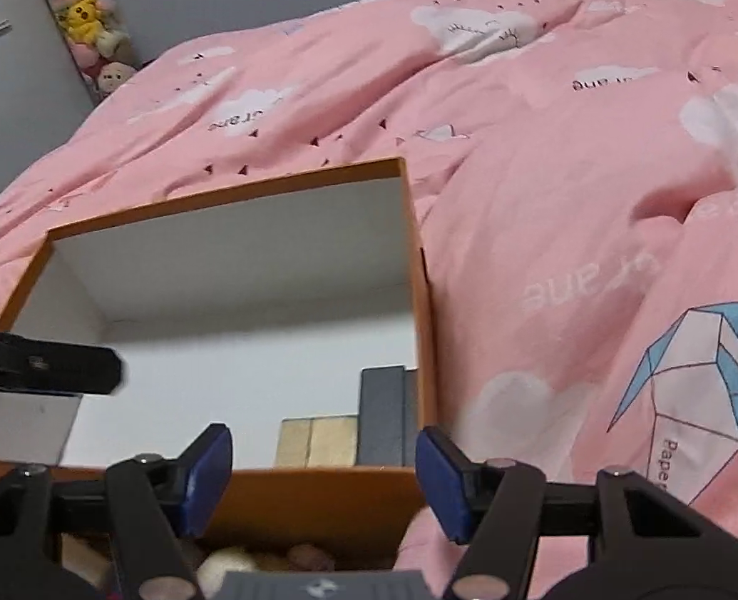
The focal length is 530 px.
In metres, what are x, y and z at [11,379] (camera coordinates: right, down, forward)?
(-0.119, 0.027, 0.148)

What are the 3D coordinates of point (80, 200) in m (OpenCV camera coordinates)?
(-0.358, -0.126, 0.590)

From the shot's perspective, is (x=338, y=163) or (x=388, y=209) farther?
(x=338, y=163)

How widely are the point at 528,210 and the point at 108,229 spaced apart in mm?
315

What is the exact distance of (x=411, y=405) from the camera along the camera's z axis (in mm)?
264

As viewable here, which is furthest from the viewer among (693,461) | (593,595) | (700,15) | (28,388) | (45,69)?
(45,69)

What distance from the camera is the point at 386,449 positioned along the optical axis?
0.249 m

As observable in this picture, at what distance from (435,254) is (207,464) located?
32.4 centimetres

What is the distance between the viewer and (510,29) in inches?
29.42

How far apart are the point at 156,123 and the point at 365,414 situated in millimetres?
704

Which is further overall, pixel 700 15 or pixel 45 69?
pixel 45 69

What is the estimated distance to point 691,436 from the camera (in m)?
0.198

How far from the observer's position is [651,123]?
0.345 metres

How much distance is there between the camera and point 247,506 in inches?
8.98

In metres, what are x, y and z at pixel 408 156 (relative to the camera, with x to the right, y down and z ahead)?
(0.038, -0.136, 0.493)

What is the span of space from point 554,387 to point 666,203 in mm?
130

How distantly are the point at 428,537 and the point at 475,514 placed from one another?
0.111 m

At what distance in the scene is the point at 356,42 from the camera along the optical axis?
0.728 metres

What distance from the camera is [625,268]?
266 millimetres

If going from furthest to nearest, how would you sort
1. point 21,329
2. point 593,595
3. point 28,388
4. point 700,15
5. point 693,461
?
point 700,15 > point 21,329 > point 693,461 > point 28,388 > point 593,595

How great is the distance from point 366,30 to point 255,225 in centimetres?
52.6

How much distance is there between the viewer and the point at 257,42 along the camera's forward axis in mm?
1137
